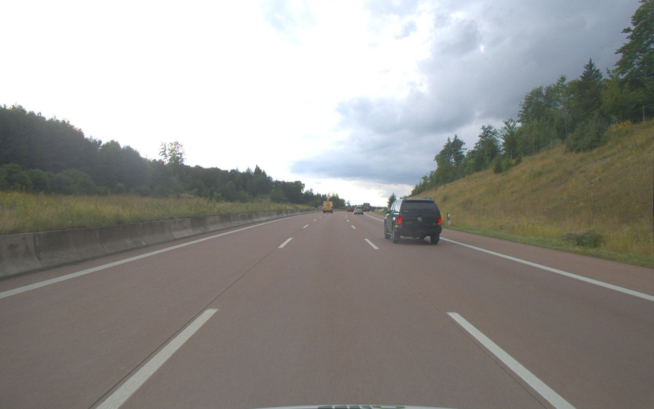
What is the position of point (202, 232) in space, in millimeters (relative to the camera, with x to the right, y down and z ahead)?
(-6501, 1517, 27625)

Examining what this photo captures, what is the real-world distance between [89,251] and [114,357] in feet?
33.4

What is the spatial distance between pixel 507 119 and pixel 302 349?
7411 centimetres

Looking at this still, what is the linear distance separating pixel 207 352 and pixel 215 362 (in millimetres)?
421

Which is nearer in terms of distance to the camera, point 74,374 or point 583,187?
point 74,374

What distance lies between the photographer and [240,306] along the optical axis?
8.24 metres

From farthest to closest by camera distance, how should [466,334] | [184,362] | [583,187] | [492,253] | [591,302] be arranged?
1. [583,187]
2. [492,253]
3. [591,302]
4. [466,334]
5. [184,362]

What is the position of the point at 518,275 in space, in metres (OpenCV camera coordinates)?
(4.19, 1.58, 12.36)

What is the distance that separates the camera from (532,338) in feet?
21.1

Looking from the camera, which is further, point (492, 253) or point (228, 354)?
point (492, 253)

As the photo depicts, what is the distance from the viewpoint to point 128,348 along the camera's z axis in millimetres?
5800

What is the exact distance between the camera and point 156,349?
18.8ft

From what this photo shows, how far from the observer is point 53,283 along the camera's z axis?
1041 centimetres

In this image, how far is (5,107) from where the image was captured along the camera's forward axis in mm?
72139

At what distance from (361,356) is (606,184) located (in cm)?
3372

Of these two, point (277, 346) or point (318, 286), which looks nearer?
point (277, 346)

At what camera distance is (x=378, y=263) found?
14466 mm

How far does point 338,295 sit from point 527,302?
3.08m

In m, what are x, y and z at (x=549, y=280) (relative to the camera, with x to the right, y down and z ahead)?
(4.55, 1.59, 11.53)

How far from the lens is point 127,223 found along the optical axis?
60.4 ft

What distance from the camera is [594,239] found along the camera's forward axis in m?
23.6

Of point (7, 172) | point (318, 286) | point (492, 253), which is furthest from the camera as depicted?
point (7, 172)

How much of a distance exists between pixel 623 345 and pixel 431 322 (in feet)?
7.32
